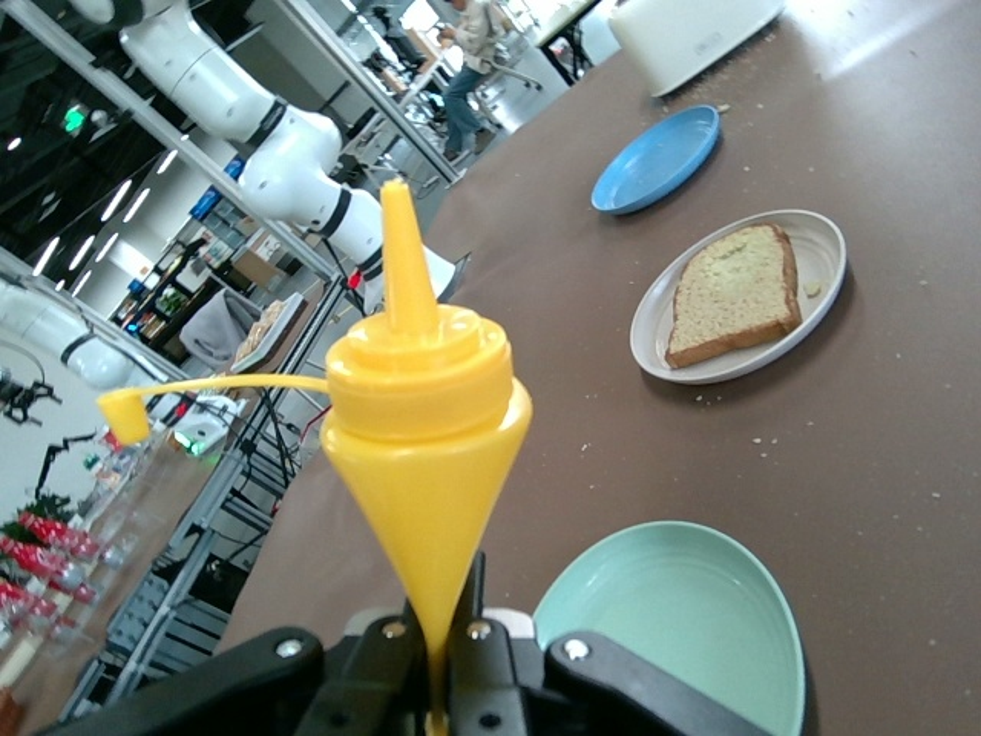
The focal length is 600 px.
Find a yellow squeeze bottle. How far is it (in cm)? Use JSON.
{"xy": [426, 422], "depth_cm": 11.4}
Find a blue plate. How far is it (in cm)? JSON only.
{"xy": [669, 152], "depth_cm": 83.0}
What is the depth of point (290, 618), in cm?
74.4
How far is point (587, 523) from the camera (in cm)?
50.0
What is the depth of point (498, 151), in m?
1.582
